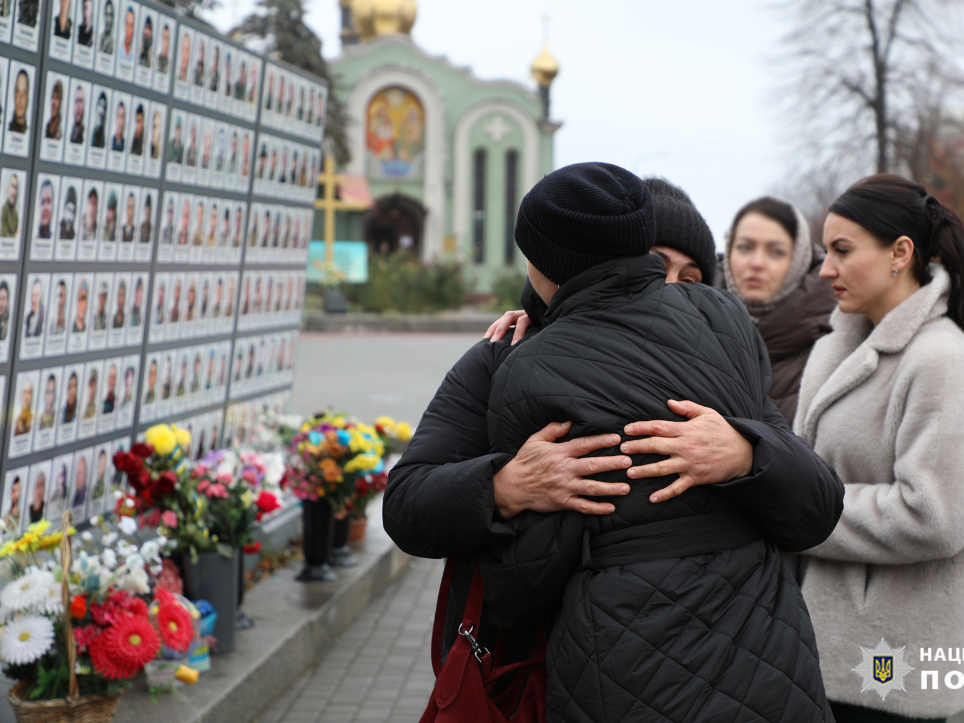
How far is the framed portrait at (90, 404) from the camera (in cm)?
382.6
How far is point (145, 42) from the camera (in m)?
4.000
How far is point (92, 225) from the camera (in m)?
3.719
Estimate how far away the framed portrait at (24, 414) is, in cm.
339.6
